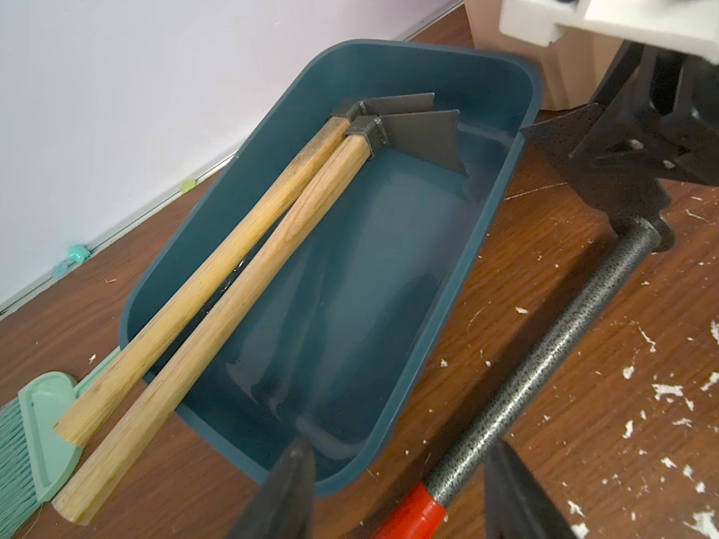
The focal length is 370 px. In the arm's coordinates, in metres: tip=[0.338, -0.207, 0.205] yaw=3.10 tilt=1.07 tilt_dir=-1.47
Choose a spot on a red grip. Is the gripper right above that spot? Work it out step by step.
Red grip: pixel (417, 517)
Where the gripper would land: (458, 479)
Gap right in the picture: about -0.025 m
Gap up in the picture: about -0.018 m
Picture right, in the arm's axes = (cos(yaw), sin(yaw)) = (cos(3.10), sin(3.10)) = (-0.999, 0.042)
Picture up, in the arm's axes = (-sin(yaw), cos(yaw)) = (-0.042, -0.999)
Move = gap right * picture right + gap up * picture up = -0.025 * (-0.999, 0.042) + (-0.018) * (-0.042, -0.999) = (0.026, 0.017) m
Target = tip + move = (0.338, -0.207) + (0.026, 0.017) = (0.364, -0.190) m
Length of the move = sqrt(0.026^2 + 0.017^2) = 0.031 m
Lined up (within 0.02 m)? 0.031 >= 0.02, so no
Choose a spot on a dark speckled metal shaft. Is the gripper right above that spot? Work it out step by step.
Dark speckled metal shaft: pixel (642, 239)
Where the gripper would land: (458, 479)
Gap right in the picture: about 0.140 m
Gap up in the picture: about 0.129 m
Picture right, in the arm's axes = (cos(yaw), sin(yaw)) = (cos(3.10), sin(3.10)) = (-0.999, 0.042)
Picture up, in the arm's axes = (-sin(yaw), cos(yaw)) = (-0.042, -0.999)
Move = gap right * picture right + gap up * picture up = 0.140 * (-0.999, 0.042) + 0.129 * (-0.042, -0.999) = (-0.145, -0.123) m
Target = tip + move = (0.338, -0.207) + (-0.145, -0.123) = (0.193, -0.330) m
Length of the move = sqrt((-0.145)^2 + (-0.123)^2) = 0.190 m
Lined up (within 0.02 m)? 0.190 >= 0.02, so no
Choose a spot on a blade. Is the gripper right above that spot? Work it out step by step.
Blade: pixel (420, 135)
Where the gripper would land: (458, 479)
Gap right in the picture: about -0.009 m
Gap up in the picture: about 0.266 m
Picture right, in the arm's axes = (cos(yaw), sin(yaw)) = (cos(3.10), sin(3.10)) = (-0.999, 0.042)
Picture up, in the arm's axes = (-sin(yaw), cos(yaw)) = (-0.042, -0.999)
Move = gap right * picture right + gap up * picture up = -0.009 * (-0.999, 0.042) + 0.266 * (-0.042, -0.999) = (-0.002, -0.266) m
Target = tip + move = (0.338, -0.207) + (-0.002, -0.266) = (0.336, -0.473) m
Length of the move = sqrt((-0.002)^2 + (-0.266)^2) = 0.266 m
Lined up (within 0.02 m)? 0.266 >= 0.02, so no
